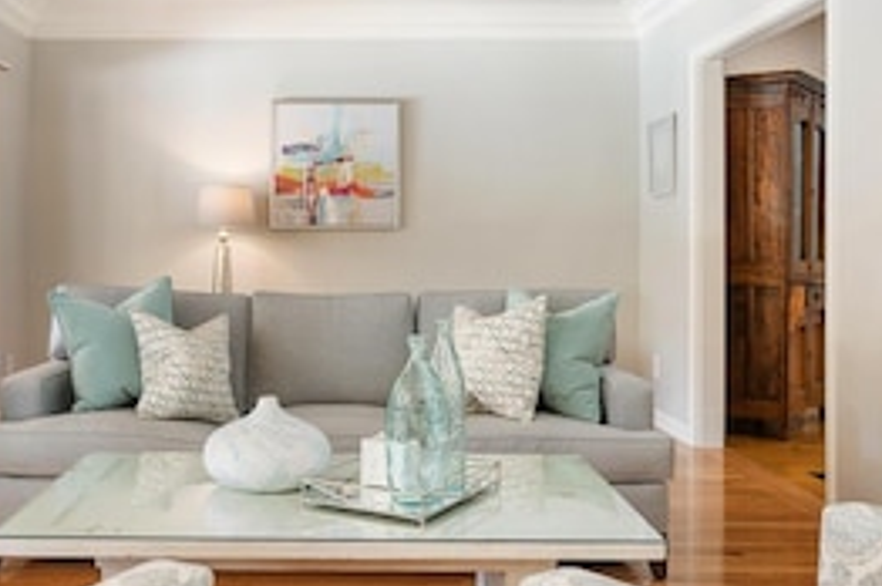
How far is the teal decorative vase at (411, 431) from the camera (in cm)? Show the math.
Endpoints: (412, 335), (411, 507)
Actual span: about 36.5 cm
Span in pixels = sqrt((412 - 411)^2 + (507 - 335)^2) = 172 px
Focal length: about 1080 px
Depth = focal length * actual span / span in pixels = 1080 * 36.5 / 172 = 229.2 cm
